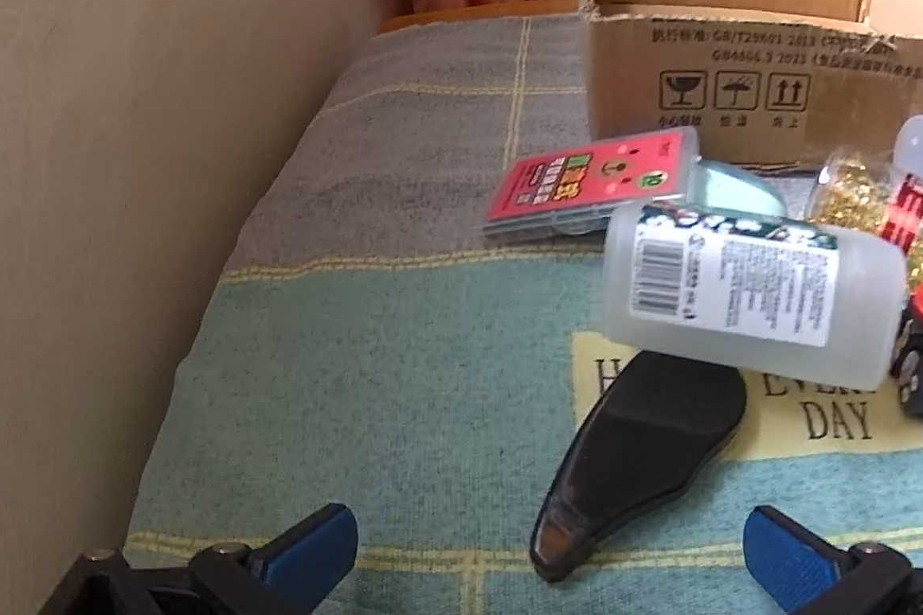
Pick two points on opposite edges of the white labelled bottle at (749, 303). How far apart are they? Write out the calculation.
Physical size ≈ 4.1 cm
Edge pixels: (739, 367), (764, 218)
Apparent size = √((764 - 739)² + (367 - 218)²) = 151 px
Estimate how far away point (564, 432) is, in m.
0.182
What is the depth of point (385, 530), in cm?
16.3
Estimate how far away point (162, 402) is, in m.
0.224
